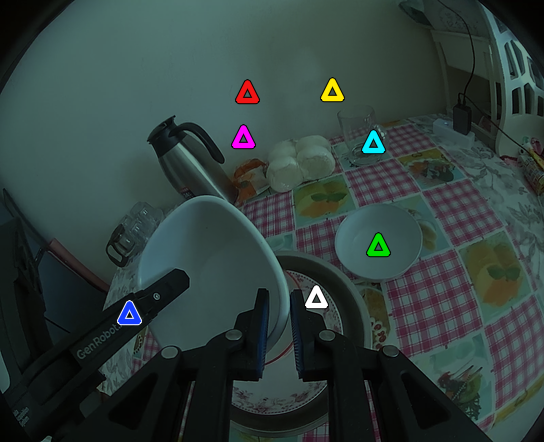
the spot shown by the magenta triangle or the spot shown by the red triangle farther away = spot shown by the magenta triangle
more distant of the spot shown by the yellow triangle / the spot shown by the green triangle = spot shown by the yellow triangle
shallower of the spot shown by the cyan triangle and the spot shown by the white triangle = spot shown by the white triangle
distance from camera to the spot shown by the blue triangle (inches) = 3.0
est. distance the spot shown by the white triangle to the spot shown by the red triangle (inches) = 21.1
